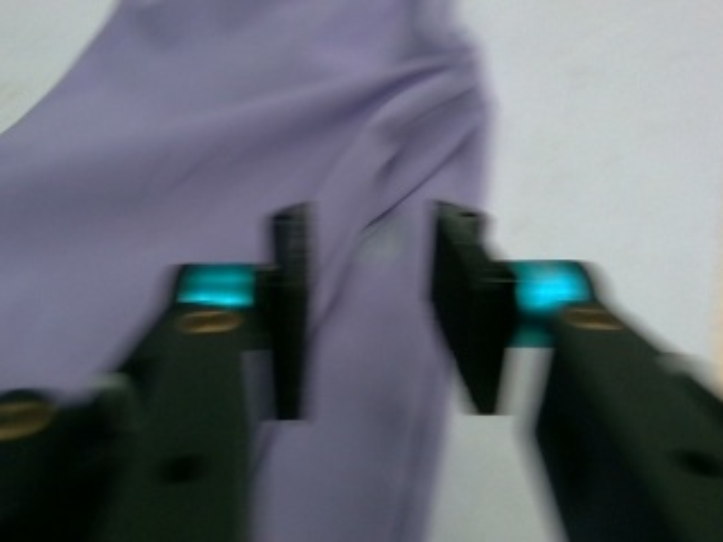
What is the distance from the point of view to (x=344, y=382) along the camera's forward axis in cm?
15.6

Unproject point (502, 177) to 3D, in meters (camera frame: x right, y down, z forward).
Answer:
(0.056, -0.037, 0.199)

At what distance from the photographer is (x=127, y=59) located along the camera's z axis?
0.259m

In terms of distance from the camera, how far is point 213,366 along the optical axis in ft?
0.209

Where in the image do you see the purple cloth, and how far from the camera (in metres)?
(80,226), 0.189 metres

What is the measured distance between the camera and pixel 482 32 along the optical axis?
0.828 feet

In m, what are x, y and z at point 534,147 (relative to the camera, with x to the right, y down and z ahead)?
(0.071, -0.051, 0.206)

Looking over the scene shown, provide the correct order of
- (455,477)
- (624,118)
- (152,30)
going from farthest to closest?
1. (152,30)
2. (624,118)
3. (455,477)

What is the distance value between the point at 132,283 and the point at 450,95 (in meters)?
0.156

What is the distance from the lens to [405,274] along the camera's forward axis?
175 millimetres

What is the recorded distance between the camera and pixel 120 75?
0.252m

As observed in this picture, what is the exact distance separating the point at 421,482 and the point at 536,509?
3.1 cm

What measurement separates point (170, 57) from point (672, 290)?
0.254 meters

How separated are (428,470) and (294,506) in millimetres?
39

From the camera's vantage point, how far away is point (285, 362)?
0.085 meters

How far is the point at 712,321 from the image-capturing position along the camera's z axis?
0.527 feet

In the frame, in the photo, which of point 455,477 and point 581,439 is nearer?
point 581,439

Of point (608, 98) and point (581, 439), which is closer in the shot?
point (581, 439)
